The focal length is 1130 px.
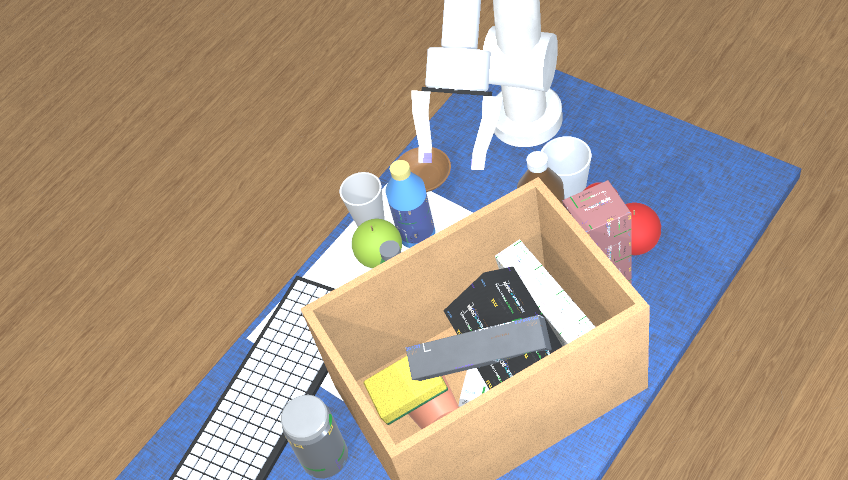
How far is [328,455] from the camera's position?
1561 mm

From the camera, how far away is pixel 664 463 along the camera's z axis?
2391 millimetres

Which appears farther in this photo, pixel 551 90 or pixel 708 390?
pixel 708 390

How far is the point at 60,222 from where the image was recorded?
3.037m

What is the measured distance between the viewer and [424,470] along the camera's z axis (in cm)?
144.1

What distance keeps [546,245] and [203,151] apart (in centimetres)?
165.5

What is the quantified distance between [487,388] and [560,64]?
5.562 ft

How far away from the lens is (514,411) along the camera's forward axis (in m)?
1.455

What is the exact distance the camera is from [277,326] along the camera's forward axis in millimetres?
1755

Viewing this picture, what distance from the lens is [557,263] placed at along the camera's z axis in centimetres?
167.0

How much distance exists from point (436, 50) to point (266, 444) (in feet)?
2.011

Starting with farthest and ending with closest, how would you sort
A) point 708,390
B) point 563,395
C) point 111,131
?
1. point 111,131
2. point 708,390
3. point 563,395

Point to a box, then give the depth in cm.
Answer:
[546,293], 154.2 cm

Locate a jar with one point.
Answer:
[314,436]

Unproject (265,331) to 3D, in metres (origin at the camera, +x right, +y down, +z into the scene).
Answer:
(-0.246, 0.142, 1.756)

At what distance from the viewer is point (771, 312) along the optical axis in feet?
8.402

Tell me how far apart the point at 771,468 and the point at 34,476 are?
1634mm

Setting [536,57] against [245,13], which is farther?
[245,13]

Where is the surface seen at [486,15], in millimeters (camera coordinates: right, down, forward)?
(179, -645, 3254)
